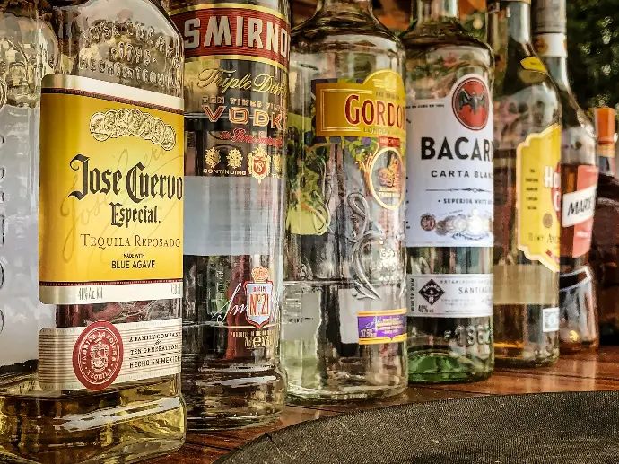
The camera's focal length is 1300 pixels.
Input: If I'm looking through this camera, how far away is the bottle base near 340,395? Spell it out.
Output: seventy-three centimetres
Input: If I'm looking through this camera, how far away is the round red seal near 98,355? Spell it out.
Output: sixty centimetres
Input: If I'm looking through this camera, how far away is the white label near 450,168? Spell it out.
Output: eighty-three centimetres
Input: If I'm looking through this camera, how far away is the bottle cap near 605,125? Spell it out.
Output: one hundred eight centimetres
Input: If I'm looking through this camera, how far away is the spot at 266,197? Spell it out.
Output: sixty-nine centimetres
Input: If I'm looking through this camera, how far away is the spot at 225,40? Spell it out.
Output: sixty-eight centimetres
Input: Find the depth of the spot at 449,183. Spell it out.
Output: eighty-three centimetres
